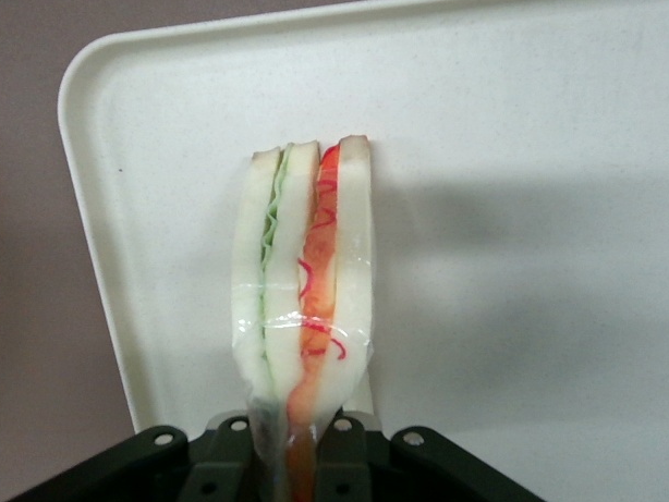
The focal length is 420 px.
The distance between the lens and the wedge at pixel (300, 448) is 11.2 centimeters.
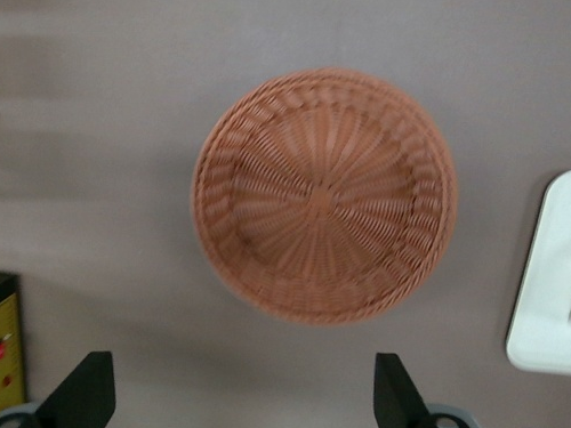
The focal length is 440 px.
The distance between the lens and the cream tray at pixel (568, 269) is 55.1 centimeters.
